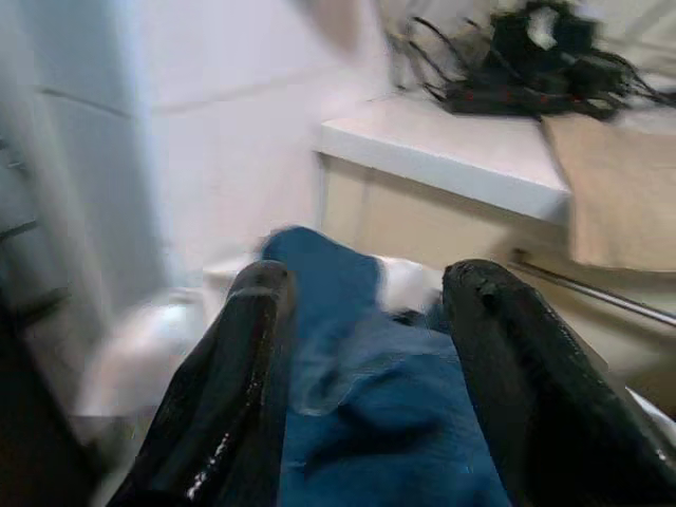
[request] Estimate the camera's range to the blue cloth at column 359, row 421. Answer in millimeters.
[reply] 232
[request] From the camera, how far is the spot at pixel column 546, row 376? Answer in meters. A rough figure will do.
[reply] 0.06
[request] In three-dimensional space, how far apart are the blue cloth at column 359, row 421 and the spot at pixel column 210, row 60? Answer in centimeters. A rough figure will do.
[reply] 28
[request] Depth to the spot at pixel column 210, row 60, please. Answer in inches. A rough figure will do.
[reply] 13
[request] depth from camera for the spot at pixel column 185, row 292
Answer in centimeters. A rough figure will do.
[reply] 28
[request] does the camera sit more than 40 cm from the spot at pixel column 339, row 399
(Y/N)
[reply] N
